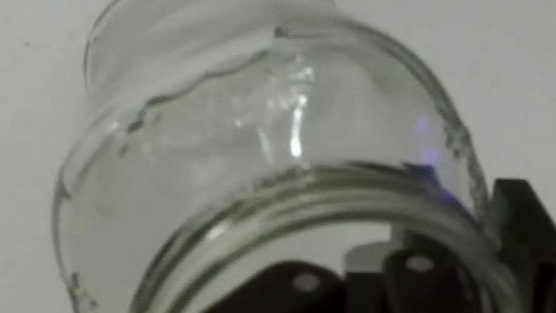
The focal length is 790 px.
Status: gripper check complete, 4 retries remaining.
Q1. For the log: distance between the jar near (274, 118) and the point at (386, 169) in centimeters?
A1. approx. 2.6 centimeters

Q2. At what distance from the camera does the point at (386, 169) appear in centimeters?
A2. approx. 15.7 centimeters

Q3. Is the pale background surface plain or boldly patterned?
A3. Plain, with no bold pattern

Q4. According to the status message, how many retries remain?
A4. 4 retries

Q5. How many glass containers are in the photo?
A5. There is one glass container.

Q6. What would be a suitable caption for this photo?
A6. A clear glass jar seen up close against a pale surface.

